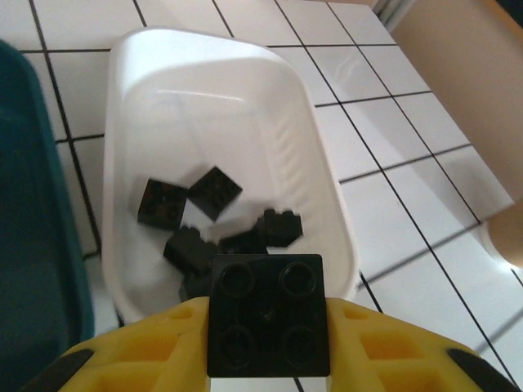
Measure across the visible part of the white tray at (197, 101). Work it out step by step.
Real span ≈ 16.3 cm
Edges: (104, 179), (325, 154)
Span in pixels = √((325 - 104)² + (179 - 154)²) = 222 px
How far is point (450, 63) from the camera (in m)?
0.52
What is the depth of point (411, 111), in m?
0.45
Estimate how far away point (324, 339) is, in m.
0.08
